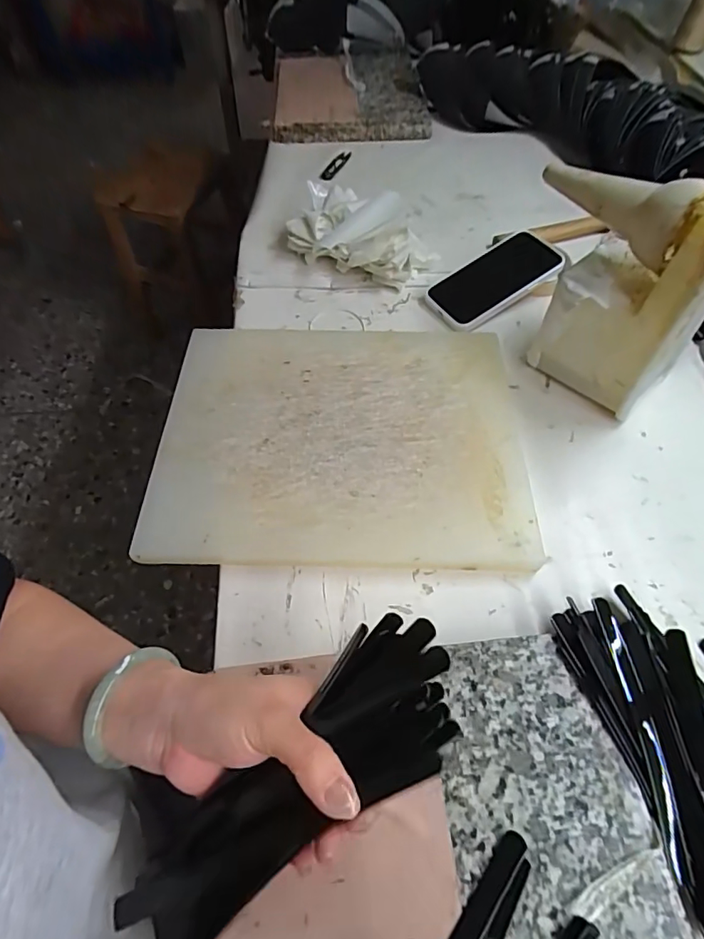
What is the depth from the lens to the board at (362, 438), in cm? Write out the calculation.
Edge pixels: (131, 542), (546, 555)
Physical span across the line of sight ≈ 41.3 cm
Apparent span = √((546 − 131)² + (555 − 542)²) = 415 px
Focal length ≈ 490 px
Distance from the camera = focal length × physical span / apparent span = 490 × 41.3 / 415 = 48.8 cm
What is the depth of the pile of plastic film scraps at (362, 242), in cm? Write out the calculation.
Edge pixels: (290, 220), (434, 262)
Physical span across the line of sight ≈ 19.9 cm
Apparent span = √((434 − 290)² + (262 − 220)²) = 150 px
Distance from the camera = focal length × physical span / apparent span = 490 × 19.9 / 150 = 65.0 cm
